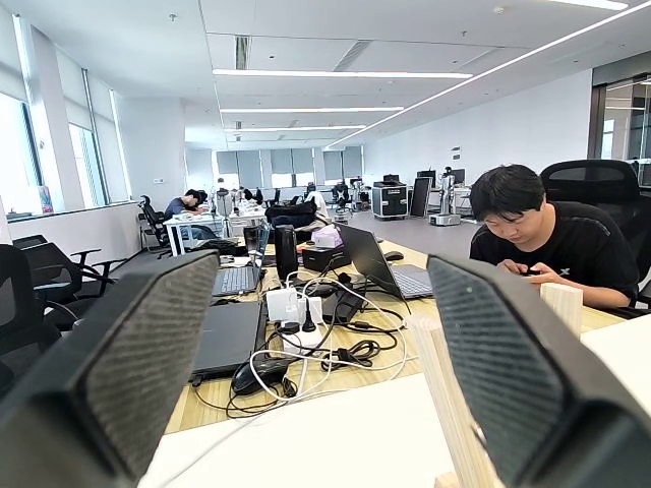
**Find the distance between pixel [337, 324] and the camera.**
The camera is separated from pixel [337, 324] by 0.802 m.

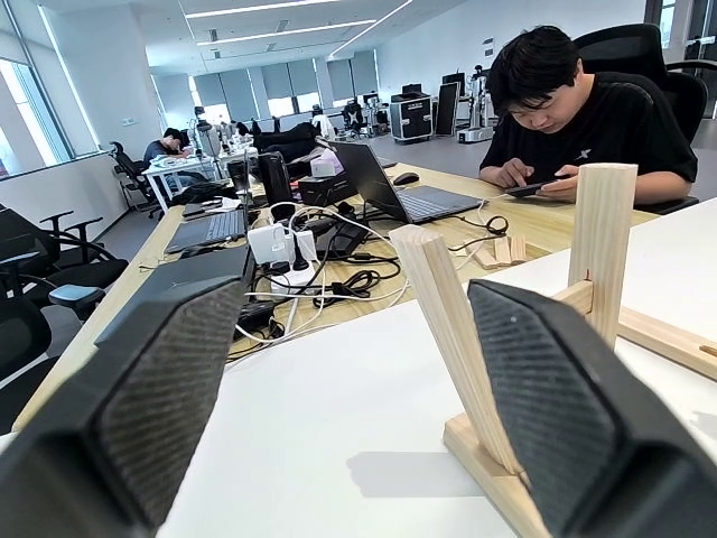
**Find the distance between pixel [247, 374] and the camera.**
The camera is separated from pixel [247, 374] by 0.460 m.

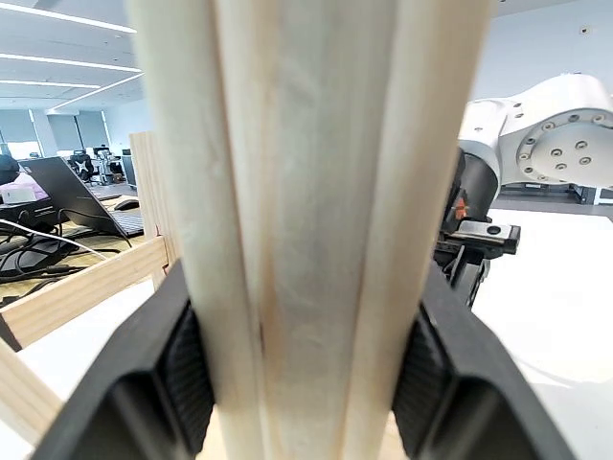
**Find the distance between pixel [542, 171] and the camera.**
The camera is separated from pixel [542, 171] by 0.208 m.

